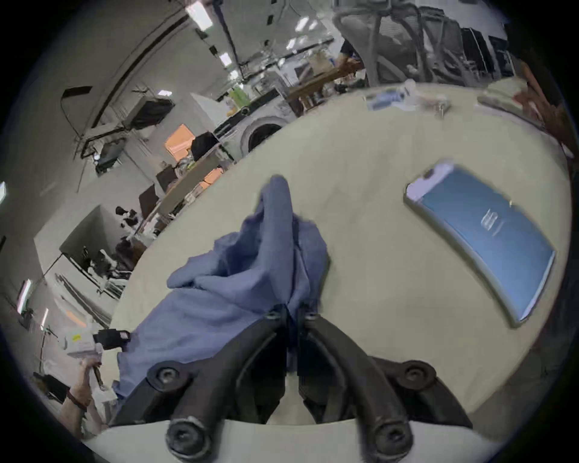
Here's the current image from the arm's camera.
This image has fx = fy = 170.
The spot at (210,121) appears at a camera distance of 466.3 centimetres.
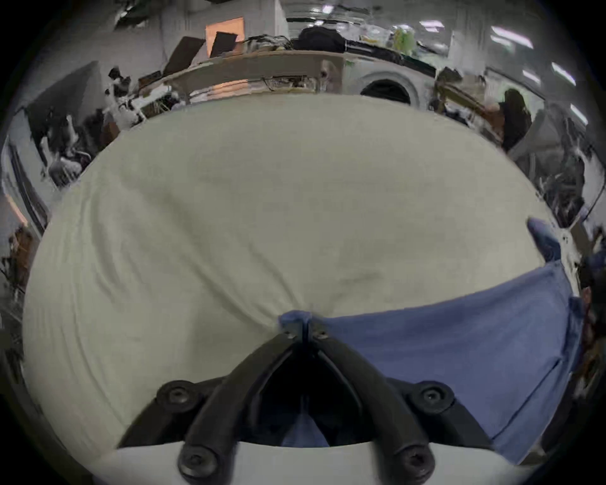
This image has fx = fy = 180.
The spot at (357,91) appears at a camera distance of 73.8 centimetres.
